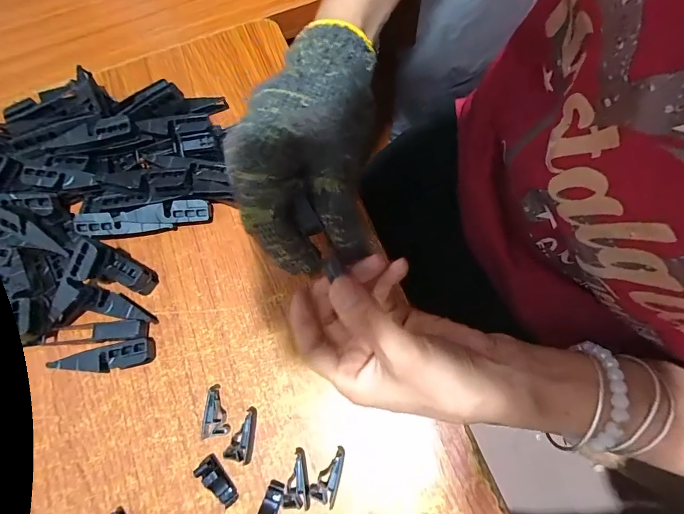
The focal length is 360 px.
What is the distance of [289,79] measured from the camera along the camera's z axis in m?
0.19

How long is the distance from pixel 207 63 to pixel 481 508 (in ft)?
1.33

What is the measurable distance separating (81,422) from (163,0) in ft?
1.31

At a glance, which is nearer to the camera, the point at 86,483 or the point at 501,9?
the point at 86,483

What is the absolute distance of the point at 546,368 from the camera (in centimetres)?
20.4

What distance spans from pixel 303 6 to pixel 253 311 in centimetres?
30.8

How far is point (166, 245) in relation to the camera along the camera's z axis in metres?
0.28

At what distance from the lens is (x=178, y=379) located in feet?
0.81

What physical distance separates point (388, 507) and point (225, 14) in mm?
439

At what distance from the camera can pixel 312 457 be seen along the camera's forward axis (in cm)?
22.6

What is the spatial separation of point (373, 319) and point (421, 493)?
121 millimetres

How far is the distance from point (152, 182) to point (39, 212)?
0.09m

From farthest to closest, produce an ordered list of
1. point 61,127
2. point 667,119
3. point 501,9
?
point 501,9 > point 61,127 > point 667,119

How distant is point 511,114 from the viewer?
27.7cm

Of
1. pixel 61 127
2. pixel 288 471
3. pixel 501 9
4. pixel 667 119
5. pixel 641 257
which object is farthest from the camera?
pixel 501 9

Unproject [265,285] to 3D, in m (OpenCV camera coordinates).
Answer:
(-0.056, 0.021, 0.266)

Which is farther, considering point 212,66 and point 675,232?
point 212,66

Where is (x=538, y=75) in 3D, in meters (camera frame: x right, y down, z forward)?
(0.138, -0.127, 0.256)

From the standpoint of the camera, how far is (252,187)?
0.603ft

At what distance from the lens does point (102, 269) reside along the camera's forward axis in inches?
9.78

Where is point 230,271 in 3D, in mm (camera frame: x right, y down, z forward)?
(-83, 11, 271)

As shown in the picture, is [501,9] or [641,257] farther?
[501,9]

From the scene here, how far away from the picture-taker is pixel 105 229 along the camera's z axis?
0.876ft
